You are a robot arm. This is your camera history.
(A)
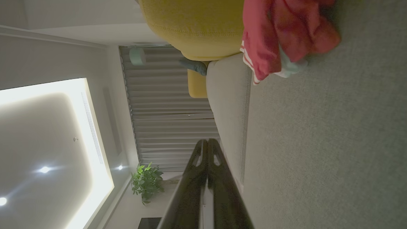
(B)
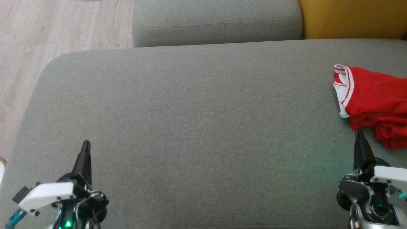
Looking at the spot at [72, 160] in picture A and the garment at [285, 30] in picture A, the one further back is the spot at [72, 160] in picture A.
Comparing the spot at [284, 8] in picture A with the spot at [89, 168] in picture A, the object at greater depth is the spot at [89, 168] in picture A.
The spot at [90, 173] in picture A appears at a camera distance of 303 cm.
